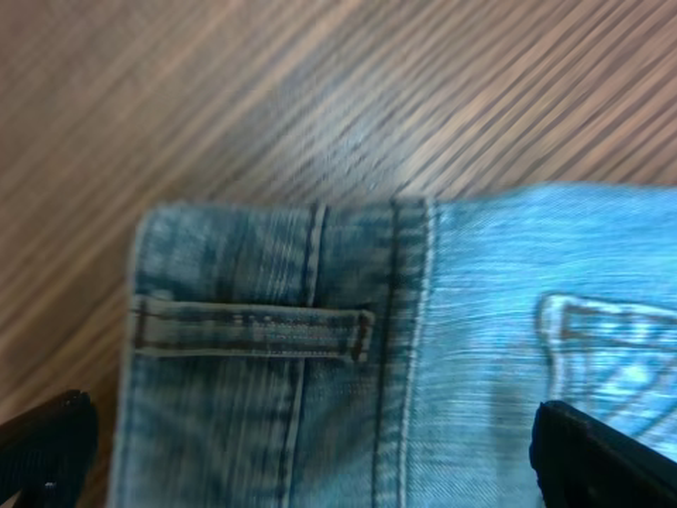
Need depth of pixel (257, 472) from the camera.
The z-distance from the camera to pixel (257, 472) is 112 mm.

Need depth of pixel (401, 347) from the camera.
The z-distance from the camera to pixel (401, 347) is 115 mm.

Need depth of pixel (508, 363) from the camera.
The z-distance from the camera to pixel (508, 363) is 118 mm.

